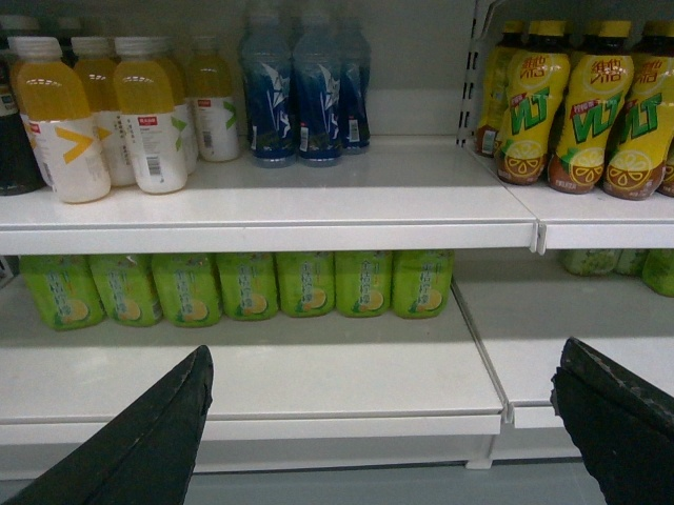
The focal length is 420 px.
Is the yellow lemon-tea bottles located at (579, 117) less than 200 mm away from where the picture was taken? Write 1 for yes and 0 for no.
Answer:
0
